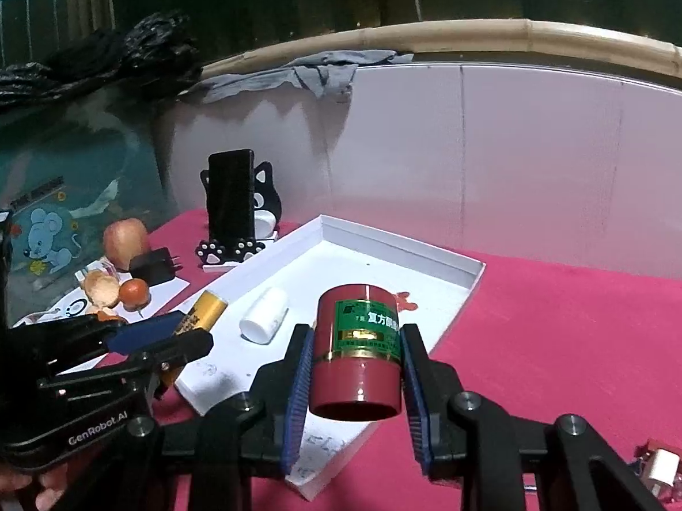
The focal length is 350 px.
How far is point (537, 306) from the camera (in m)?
0.360
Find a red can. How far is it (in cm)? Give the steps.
Position in the image: (357, 336)
Opposite edges: (313, 352), (401, 352)
Size in the image = 401 - 313 = 88 px
Actual size ≈ 2.7 cm
Depth = focal length * actual size / size in the image = 350 * 2.7 / 88 = 10.7 cm
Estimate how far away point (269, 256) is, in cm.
45.7
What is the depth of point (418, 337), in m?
0.110
